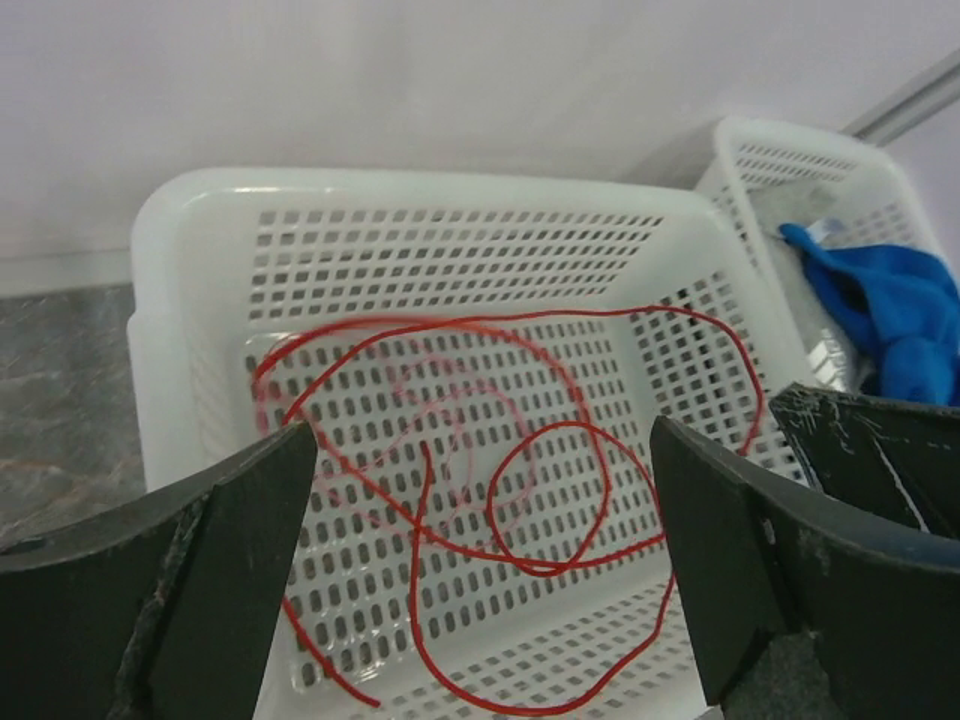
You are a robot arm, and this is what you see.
How far are the fingers' ends from the white basket located at <251, 255>?
A. 271 mm
B. 174 mm
C. 424 mm
B. 174 mm
The blue cloth located at <888, 293> — left of the gripper or not?
A. No
B. Yes
A. No
Compute the distance along the gripper's forward axis from the finger tips to the blue cloth located at <888, 293>.
A. 115 mm
B. 224 mm
B. 224 mm
